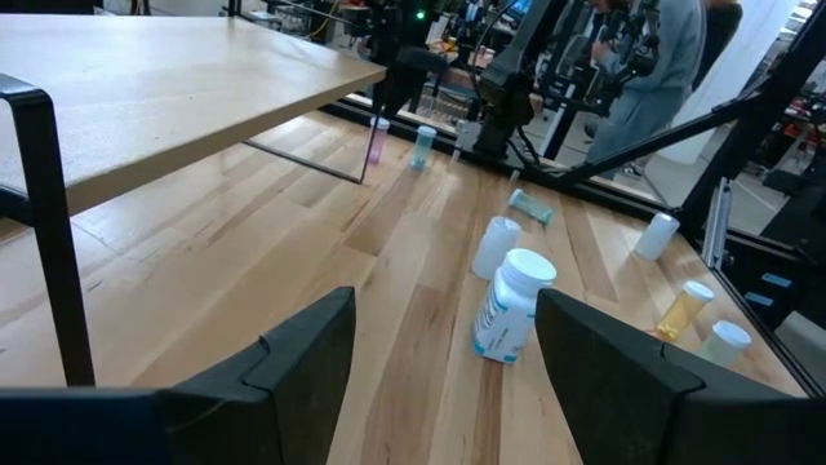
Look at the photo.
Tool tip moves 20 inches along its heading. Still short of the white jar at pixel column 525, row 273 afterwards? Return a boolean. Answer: false
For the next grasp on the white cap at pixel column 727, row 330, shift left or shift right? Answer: right
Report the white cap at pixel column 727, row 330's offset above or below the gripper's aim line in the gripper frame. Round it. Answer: down: 6 inches
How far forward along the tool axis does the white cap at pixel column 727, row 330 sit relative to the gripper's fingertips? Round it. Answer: approx. 8 inches
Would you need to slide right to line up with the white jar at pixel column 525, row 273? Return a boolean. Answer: true
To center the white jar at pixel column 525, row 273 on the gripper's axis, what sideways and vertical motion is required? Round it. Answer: right: 3 inches / down: 3 inches
